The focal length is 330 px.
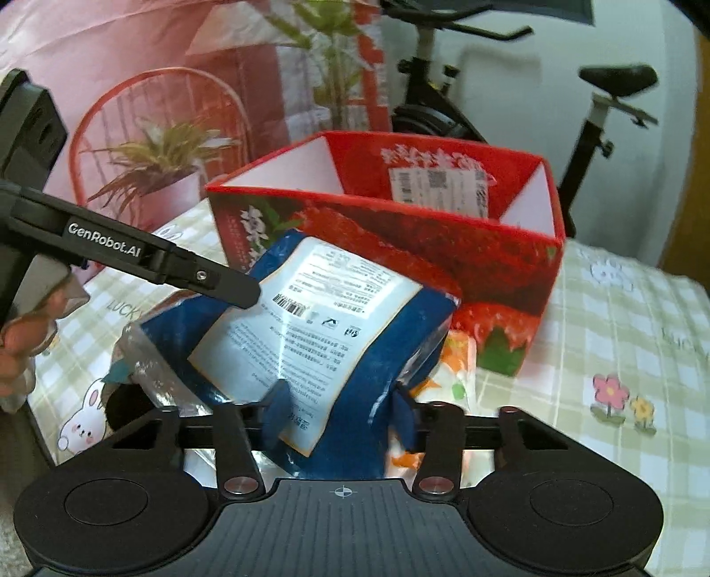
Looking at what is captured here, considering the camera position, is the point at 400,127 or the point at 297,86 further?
the point at 400,127

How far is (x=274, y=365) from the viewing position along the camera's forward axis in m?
0.153

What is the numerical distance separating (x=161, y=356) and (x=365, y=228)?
0.155 m

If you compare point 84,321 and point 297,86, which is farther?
point 297,86

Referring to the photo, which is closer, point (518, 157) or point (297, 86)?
point (518, 157)

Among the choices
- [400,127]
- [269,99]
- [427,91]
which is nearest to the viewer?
[269,99]

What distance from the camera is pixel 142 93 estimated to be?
443 mm

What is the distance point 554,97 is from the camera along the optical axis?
78.9 cm

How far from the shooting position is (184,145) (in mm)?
566

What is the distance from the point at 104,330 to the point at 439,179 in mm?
466

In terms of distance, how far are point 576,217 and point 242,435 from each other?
1.345m

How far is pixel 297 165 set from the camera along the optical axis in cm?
38.6

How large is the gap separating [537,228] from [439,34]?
4.151 feet

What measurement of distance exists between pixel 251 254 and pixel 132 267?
0.660ft

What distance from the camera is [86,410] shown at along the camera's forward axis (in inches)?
9.86

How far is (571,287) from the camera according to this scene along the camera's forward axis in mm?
316

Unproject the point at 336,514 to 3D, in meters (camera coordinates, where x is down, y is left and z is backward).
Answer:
(0.036, 0.001, -0.050)

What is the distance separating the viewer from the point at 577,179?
0.699 meters

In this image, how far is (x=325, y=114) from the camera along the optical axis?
776mm

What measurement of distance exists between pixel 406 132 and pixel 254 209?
3.137 feet

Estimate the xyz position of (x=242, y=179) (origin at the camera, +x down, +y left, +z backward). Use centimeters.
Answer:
(-13.6, 10.2, -31.7)

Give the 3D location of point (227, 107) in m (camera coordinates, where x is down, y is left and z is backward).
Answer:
(-0.441, 0.244, -0.592)

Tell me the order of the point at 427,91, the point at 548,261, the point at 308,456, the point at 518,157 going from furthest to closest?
the point at 427,91 > the point at 518,157 > the point at 548,261 > the point at 308,456
